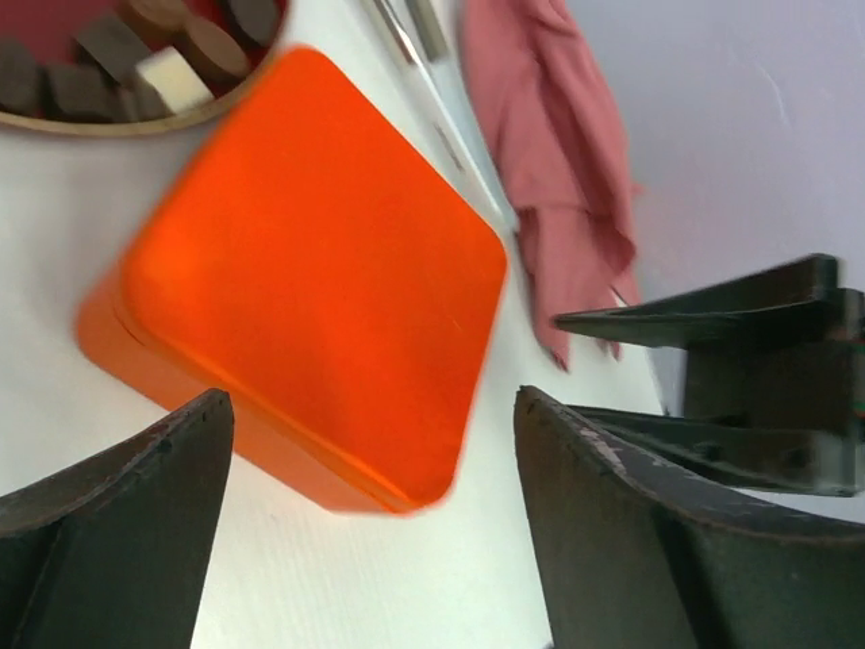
Would the NumPy slice img[:, :img.shape[1] // 2] include the part of the orange box at (x=300, y=291)?
Yes.

If this photo were rotated 90 degrees counterclockwise, would the orange box at (x=300, y=291) end up nearer the top or bottom?
Bottom.

